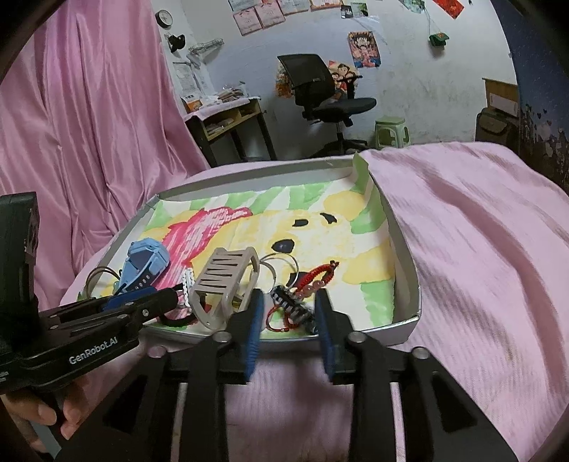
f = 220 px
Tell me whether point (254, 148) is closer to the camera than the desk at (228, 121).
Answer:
No.
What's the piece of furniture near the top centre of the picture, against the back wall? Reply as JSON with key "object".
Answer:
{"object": "office chair"}
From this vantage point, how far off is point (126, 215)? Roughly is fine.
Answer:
Approx. 64 centimeters.
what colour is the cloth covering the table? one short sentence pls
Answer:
The cloth is pale pink.
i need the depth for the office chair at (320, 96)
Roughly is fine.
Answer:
Approx. 137 centimeters.
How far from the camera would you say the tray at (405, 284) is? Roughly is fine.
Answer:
Approx. 13 centimeters.
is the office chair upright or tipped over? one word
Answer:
Upright
